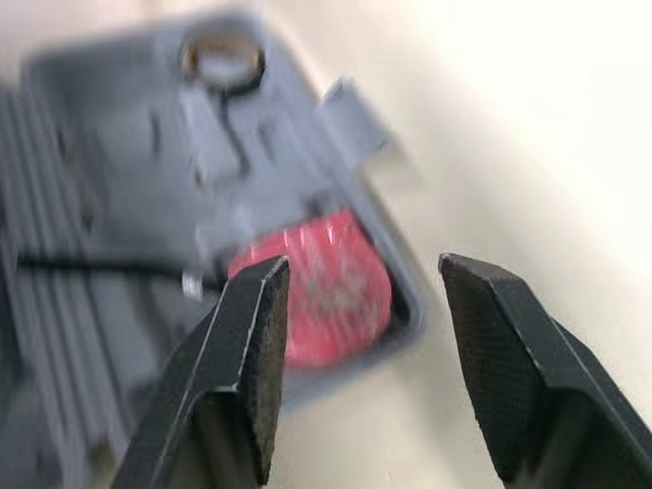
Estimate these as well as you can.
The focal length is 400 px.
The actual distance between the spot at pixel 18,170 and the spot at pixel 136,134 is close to 5 cm.
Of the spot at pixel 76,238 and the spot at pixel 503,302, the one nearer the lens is the spot at pixel 503,302.
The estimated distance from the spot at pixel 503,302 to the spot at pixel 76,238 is 16 cm.
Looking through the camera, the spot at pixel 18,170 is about 17 cm away.
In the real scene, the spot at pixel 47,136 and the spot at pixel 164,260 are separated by 8 cm, point to point.
